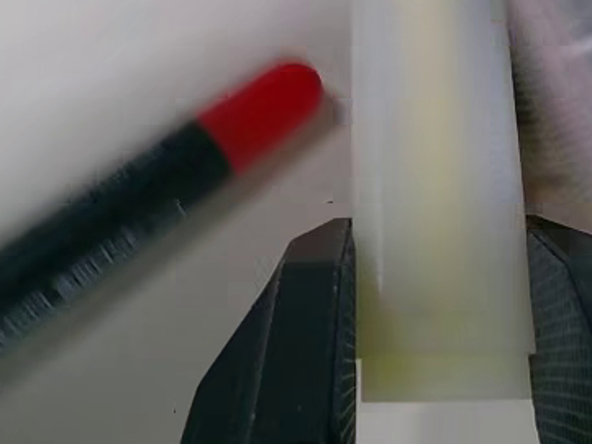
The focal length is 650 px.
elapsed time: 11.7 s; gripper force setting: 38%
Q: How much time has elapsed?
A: The elapsed time is 11.7 s.
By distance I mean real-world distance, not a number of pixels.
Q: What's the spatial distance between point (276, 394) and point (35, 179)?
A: 124 millimeters
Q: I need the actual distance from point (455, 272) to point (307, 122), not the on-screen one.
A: 97 millimeters
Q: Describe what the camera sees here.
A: Two dark gripper fingers with ridged inner faces are on either side of a pale, translucent, yellowish block-shaped object. To the left, a blurry dark pen-like object with a red end lies diagonally on a whitish surface. Something pinkish and out of focus is partly visible at the upper right.
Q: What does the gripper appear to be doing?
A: Gripping or picking up an object
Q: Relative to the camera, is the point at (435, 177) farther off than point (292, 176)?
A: no
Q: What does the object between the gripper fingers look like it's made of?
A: It looks like translucent plastic or a similar material, though the blur makes it hard to be sure.
